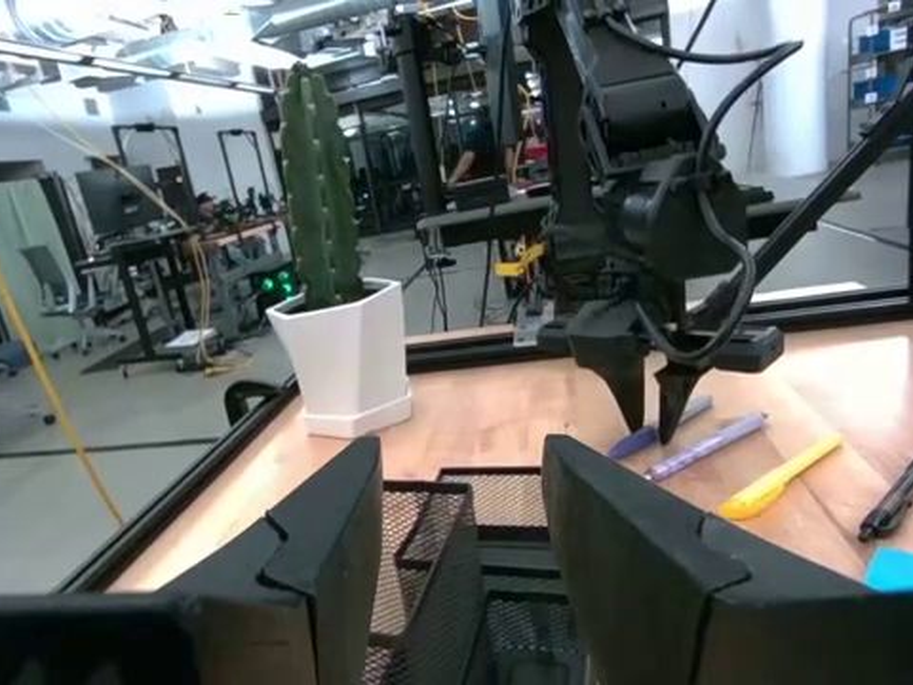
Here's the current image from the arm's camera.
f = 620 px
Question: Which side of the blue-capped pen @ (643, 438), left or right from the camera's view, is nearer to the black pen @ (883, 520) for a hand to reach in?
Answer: right

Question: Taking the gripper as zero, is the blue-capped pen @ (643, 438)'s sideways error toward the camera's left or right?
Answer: right

